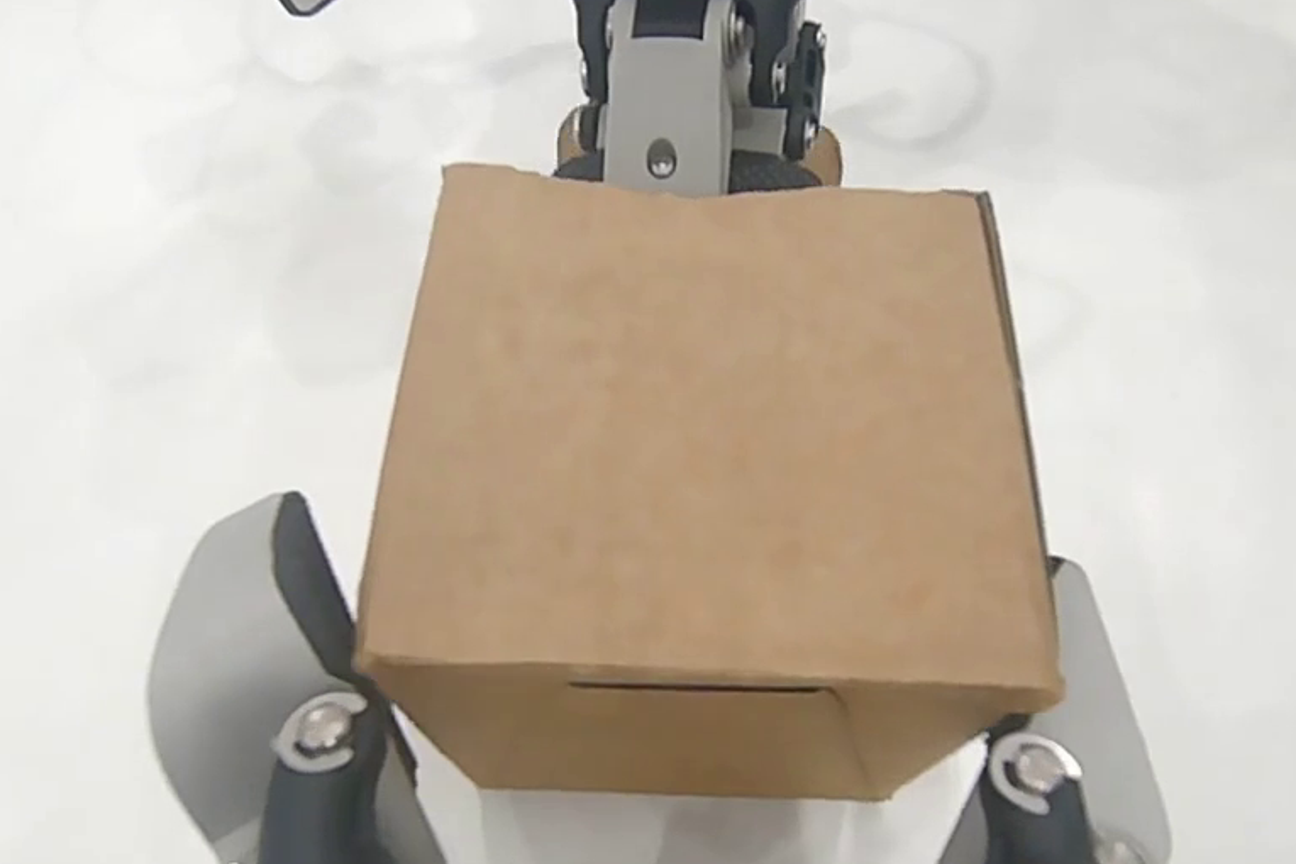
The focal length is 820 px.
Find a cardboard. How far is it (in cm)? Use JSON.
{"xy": [710, 490], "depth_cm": 9.3}
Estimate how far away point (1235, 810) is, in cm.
16.2
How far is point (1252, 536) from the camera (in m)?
0.191
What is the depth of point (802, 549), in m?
0.091
